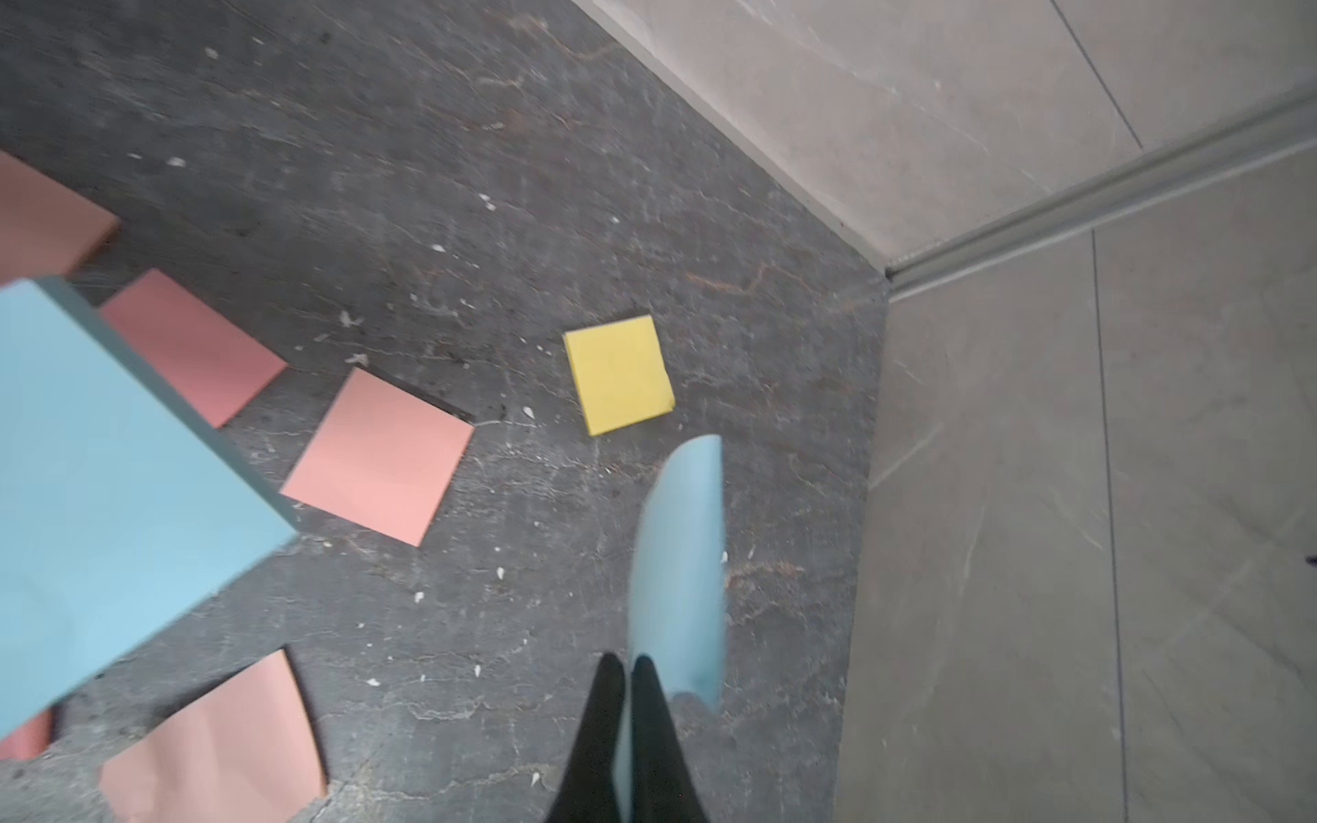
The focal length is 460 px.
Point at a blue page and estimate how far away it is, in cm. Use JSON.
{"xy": [139, 516], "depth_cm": 11.2}
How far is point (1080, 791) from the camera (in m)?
0.357
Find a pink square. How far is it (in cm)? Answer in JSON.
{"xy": [377, 464], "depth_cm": 27.7}
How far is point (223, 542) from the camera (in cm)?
12.1
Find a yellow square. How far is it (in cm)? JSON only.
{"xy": [614, 355], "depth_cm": 37.1}
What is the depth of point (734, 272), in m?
0.467
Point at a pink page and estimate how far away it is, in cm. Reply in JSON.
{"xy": [226, 764], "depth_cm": 23.2}
